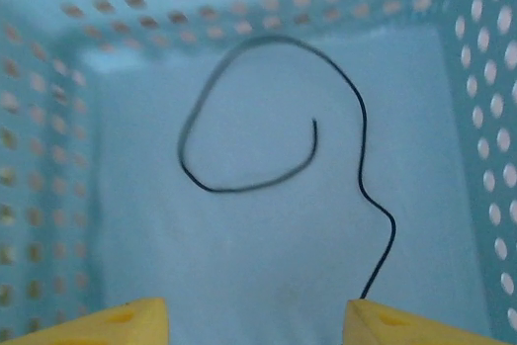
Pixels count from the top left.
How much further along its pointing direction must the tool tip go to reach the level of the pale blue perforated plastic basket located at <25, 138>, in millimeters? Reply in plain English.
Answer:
Along where the gripper points, the separation between its tips and the pale blue perforated plastic basket located at <25, 138> is 80 mm.
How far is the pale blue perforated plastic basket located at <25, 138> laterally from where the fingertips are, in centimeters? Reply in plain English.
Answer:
With respect to the gripper tips, the lateral displacement of the pale blue perforated plastic basket located at <25, 138> is 9.5 cm left.
